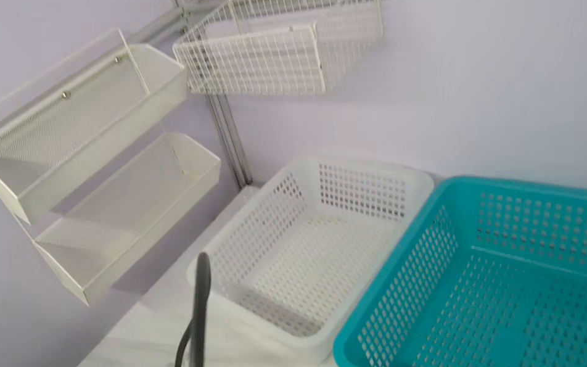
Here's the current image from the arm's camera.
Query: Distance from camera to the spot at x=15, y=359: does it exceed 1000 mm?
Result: Nope.
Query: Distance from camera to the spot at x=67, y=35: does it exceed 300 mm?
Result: Yep.
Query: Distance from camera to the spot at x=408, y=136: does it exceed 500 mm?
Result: Yep.
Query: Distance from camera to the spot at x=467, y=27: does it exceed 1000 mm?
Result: Nope.
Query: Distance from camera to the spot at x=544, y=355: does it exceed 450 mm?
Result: Yep.
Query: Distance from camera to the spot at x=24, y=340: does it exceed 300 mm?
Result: Yep.
